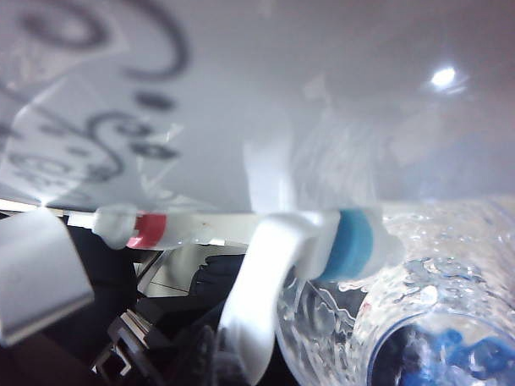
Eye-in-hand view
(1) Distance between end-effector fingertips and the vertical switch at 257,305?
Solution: 13 mm
